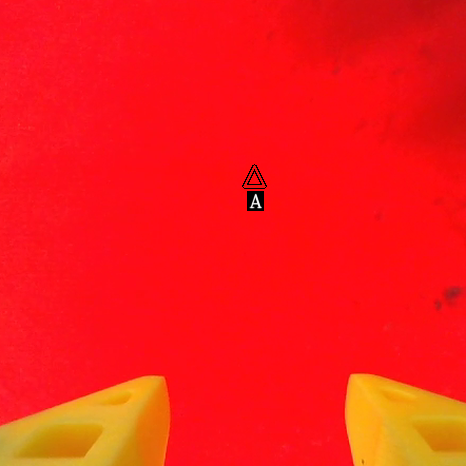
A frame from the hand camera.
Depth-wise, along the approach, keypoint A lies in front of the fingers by 4.7 inches.
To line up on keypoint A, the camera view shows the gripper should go up.
